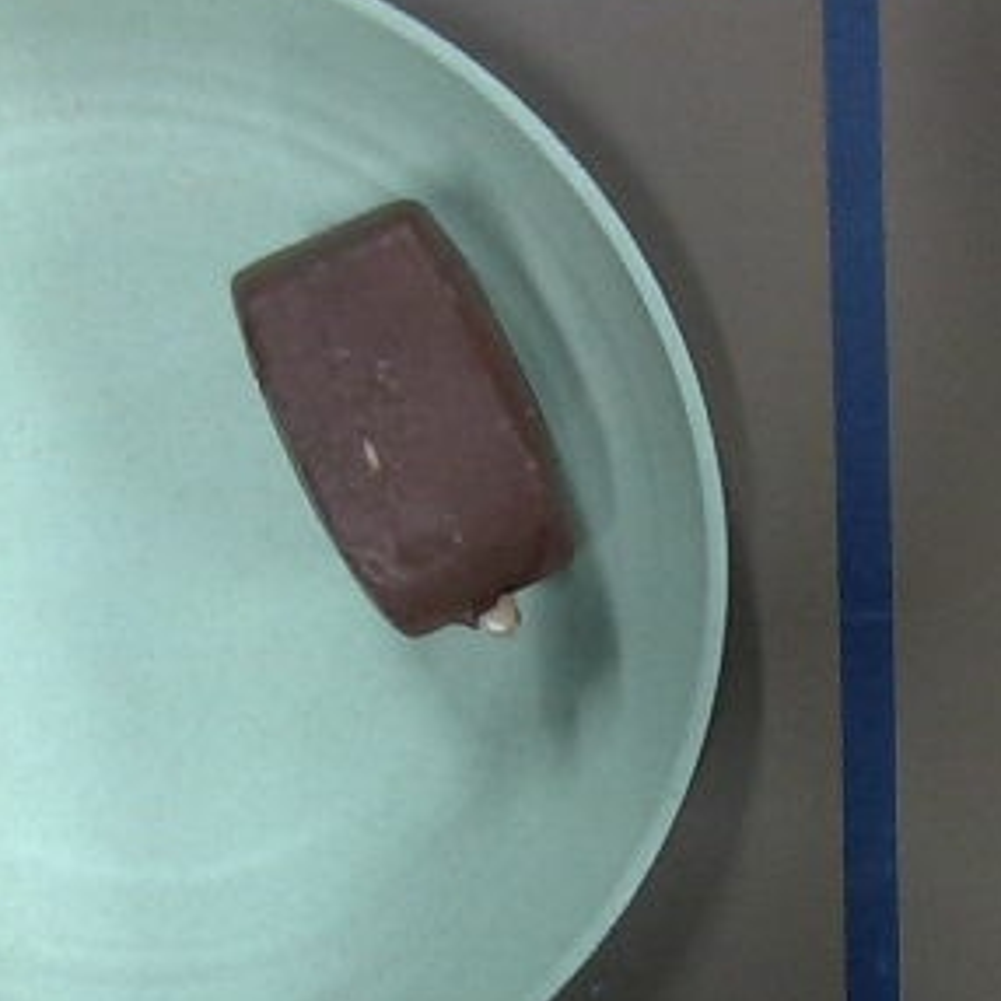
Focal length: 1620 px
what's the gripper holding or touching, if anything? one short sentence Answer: No gripper is visible in the photo, and nothing is seen being held.
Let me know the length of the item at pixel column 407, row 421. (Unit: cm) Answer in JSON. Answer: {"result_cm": 6.6}
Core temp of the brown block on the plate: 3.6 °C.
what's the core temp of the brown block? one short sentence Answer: The brown block's core temperature is 3.6 °C.
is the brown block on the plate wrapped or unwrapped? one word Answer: Unwrapped
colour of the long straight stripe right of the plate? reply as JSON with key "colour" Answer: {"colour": "blue"}
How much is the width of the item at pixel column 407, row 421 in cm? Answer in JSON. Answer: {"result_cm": 3.7}
